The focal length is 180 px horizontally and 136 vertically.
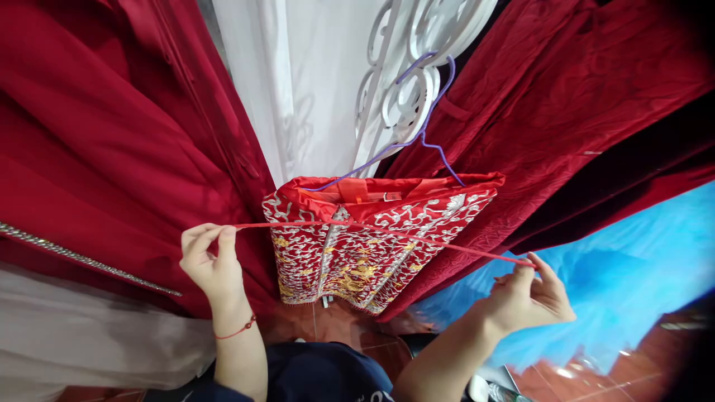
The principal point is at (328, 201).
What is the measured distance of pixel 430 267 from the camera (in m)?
0.497

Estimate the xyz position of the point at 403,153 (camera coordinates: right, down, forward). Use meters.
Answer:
(0.210, -0.179, 0.490)

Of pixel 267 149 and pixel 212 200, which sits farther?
pixel 267 149

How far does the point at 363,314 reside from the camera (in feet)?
3.817

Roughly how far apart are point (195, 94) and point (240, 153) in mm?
126

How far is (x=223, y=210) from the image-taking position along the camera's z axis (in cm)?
33.7

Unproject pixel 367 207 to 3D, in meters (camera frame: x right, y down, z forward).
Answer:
(0.053, 0.010, 0.239)

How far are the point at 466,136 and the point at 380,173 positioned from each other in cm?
29.0

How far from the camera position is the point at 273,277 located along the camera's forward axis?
2.107ft

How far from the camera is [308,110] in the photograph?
515 mm

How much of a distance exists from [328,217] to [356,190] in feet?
0.262

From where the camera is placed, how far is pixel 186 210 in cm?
27.5

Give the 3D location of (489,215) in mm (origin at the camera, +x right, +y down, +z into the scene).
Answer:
(323, 37, 353)

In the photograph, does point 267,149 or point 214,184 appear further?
point 267,149

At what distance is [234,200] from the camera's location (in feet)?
1.172

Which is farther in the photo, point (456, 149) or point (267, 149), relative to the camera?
point (267, 149)

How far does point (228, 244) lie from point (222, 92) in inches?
12.22

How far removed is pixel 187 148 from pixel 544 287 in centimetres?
51.4

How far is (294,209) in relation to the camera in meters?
0.274

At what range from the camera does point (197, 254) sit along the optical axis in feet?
0.685

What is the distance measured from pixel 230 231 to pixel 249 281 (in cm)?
59.9
